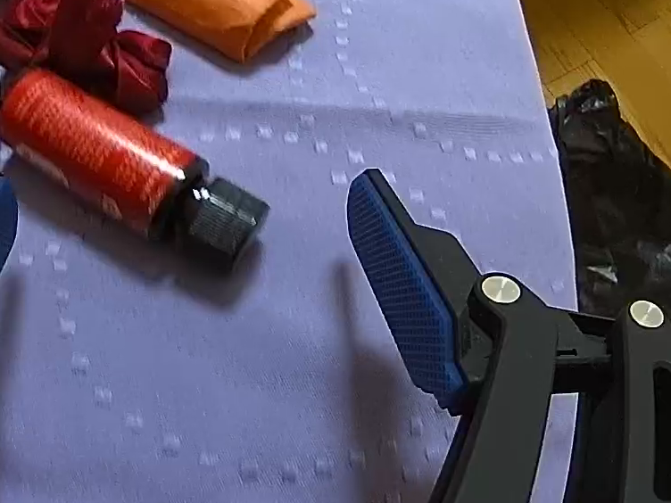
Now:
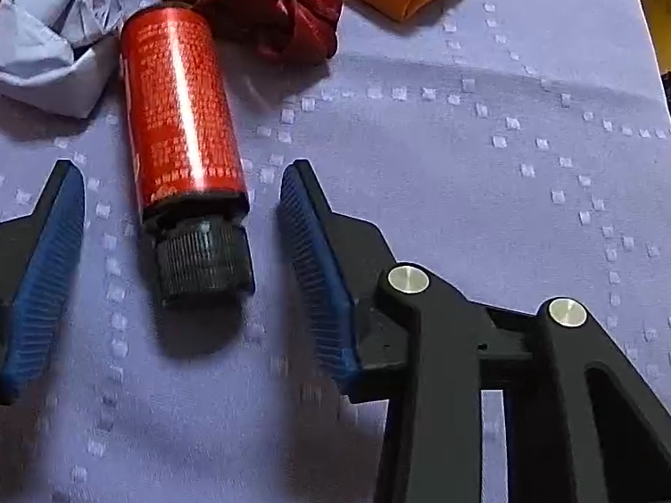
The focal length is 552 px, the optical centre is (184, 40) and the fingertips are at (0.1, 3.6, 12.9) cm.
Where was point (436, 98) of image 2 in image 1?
[272, 137]
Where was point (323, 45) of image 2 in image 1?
[152, 91]
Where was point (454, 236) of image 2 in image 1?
[289, 272]
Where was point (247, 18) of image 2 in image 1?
[74, 73]
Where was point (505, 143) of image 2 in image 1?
[345, 179]
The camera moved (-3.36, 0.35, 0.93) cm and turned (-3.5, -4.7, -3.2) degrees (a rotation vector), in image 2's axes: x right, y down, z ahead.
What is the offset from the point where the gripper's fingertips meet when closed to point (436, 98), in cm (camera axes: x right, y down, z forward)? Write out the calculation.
In image 1: (272, 137)
Lens distortion: too large to triangulate
Depth by eye ≈ 13.8 cm
Right of the camera ≈ 6.8 cm
Down from the camera ≈ 1.6 cm
From the fingertips = (right, down, depth) − fingertips = (6.8, 1.6, 13.8) − (0.1, 3.6, 12.9) = (6.7, -2.0, 0.9) cm
Is that point where the fingertips would close? no
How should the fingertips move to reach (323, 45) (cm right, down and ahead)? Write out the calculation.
In image 1: (152, 91)
Lens distortion: small
With the camera's turn undone = (152, 91) rotated by (3.5, 4.7, 3.2) degrees = (196, 56)
Shift in x = 196 − 323 = -127 px
Pixels from centre = 196 − 184 = 12 px
Depth = (focal length × move right − pixels from centre × move ahead) ÷ shift = (552 × (-3.36) − 12 × 0.93) ÷ (-127) = (-1854.72 − 11.16) ÷ (-127) = -1865.88 ÷ (-127) = 14.7 cm
Right of the camera = (x − centre x) × depth ÷ focal length = (323 − 184) × 14.7 ÷ 552 = 3.7 cm
Down from the camera = (y − centre y) × depth ÷ focal length = (45 − 40) × 14.7 ÷ 552 = 0.1 cm
From the fingertips = (right, down, depth) − fingertips = (3.7, 0.1, 14.7) − (0.1, 3.6, 12.9) = (3.6, -3.5, 1.8) cm
Is that point where the fingertips would close? no
